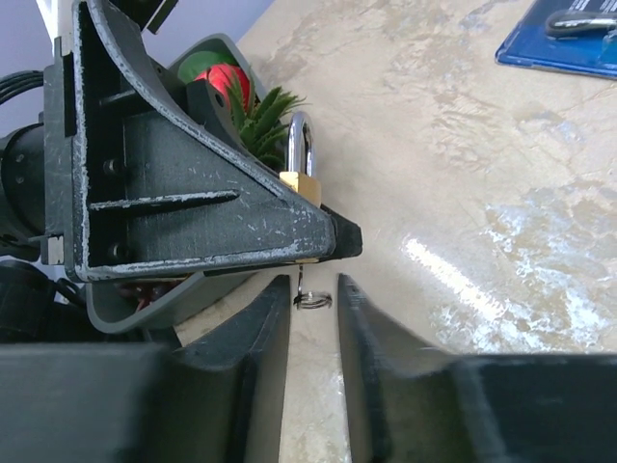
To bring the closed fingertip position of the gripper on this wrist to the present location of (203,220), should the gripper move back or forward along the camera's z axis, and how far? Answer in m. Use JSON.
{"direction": "back", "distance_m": 0.022}

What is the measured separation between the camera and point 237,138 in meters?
0.192

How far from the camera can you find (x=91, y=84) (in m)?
0.129

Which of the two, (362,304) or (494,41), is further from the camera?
(494,41)

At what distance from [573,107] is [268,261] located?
0.896ft

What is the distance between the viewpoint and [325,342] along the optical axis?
293mm

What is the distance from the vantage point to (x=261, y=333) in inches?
3.49

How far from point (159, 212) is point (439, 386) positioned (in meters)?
0.118

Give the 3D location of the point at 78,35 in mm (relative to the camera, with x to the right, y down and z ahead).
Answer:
(-81, -69, 128)

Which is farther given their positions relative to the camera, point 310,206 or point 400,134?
point 400,134

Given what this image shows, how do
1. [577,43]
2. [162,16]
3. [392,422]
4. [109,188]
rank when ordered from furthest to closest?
[577,43], [162,16], [109,188], [392,422]

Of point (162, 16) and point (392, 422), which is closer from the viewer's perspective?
point (392, 422)

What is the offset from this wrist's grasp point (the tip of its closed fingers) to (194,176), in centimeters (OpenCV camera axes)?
(-4.0, -3.9, -2.0)

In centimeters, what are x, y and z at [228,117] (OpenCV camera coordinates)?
(-4.7, -6.4, 20.0)

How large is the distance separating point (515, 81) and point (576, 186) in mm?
110

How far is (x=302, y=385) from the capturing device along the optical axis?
287 mm

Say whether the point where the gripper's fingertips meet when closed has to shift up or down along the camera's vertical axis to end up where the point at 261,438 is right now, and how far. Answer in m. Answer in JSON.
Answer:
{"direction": "down", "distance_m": 0.024}

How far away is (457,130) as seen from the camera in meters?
0.314

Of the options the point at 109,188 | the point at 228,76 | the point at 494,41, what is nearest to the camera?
the point at 109,188

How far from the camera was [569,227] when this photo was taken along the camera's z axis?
0.242 meters

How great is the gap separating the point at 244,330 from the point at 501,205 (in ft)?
0.780

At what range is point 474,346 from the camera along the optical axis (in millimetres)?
240

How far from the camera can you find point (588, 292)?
0.221 metres

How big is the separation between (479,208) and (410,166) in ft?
0.239

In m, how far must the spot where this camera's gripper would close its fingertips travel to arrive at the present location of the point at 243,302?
0.217

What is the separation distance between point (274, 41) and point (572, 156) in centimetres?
41.7

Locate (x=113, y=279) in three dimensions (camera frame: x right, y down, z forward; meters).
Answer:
(-0.067, 0.014, 0.124)
